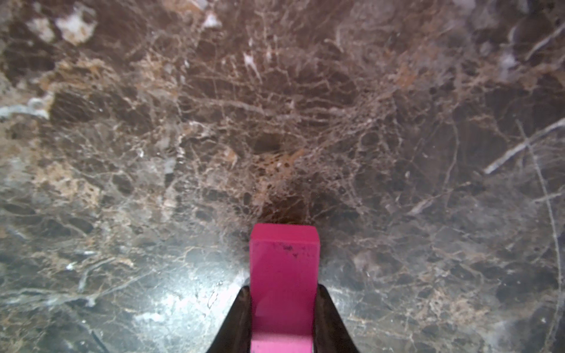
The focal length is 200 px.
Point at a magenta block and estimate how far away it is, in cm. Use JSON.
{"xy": [283, 245], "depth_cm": 8.0}
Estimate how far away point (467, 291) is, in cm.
10.5
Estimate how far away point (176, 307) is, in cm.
10.5
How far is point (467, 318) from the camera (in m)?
0.11
